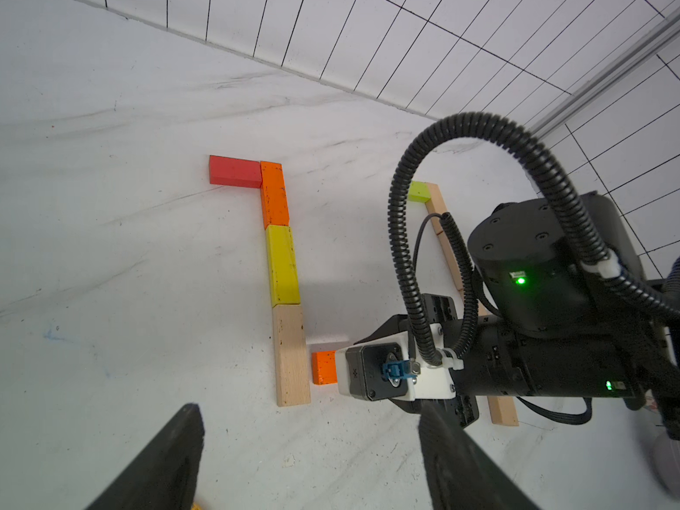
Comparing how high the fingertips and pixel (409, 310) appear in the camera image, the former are lower.
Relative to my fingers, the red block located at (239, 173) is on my left.
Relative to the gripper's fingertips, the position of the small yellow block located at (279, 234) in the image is higher.
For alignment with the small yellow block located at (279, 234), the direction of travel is left.
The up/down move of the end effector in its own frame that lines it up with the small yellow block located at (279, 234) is 50 millimetres down.
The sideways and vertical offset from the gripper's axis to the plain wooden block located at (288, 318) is 16 millimetres to the left and 106 millimetres down.
